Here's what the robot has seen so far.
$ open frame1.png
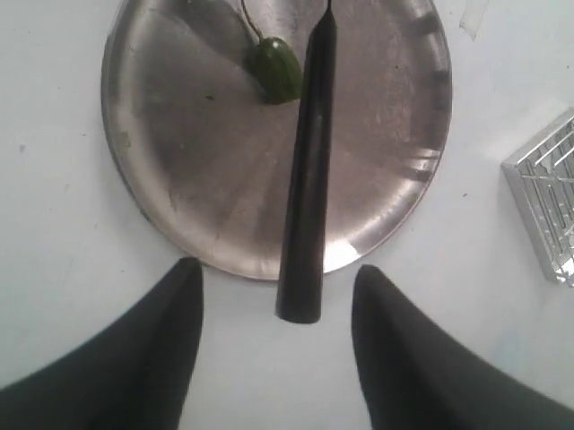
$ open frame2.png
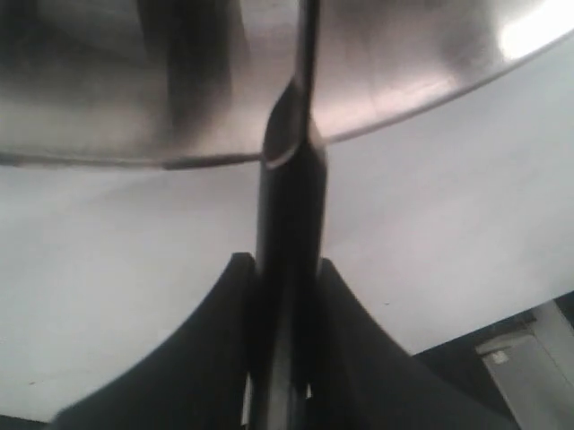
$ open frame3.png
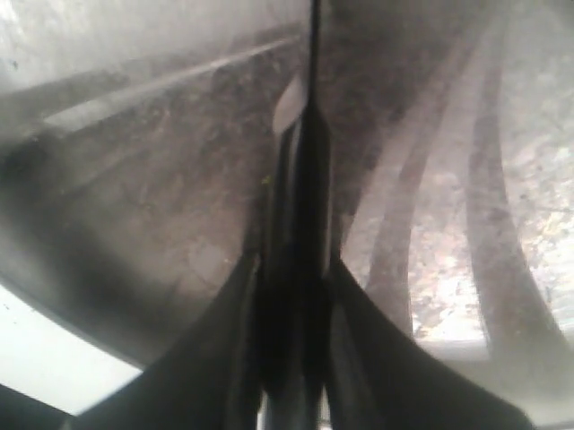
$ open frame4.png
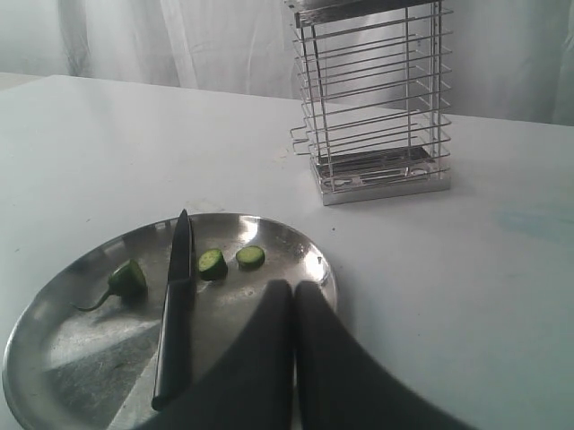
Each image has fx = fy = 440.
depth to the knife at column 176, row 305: 35 cm
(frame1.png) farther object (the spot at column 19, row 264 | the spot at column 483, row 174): the spot at column 483, row 174
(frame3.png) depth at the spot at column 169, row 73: 10 cm
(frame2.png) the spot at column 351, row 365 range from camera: 7 cm
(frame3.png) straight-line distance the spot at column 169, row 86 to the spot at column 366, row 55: 4 cm
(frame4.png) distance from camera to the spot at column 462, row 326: 35 cm
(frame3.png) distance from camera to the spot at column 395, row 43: 10 cm
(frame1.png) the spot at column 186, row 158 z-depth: 31 cm
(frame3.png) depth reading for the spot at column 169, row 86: 10 cm
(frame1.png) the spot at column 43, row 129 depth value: 28 cm
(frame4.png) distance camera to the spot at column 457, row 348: 34 cm
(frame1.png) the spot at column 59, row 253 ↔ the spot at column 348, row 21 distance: 26 cm
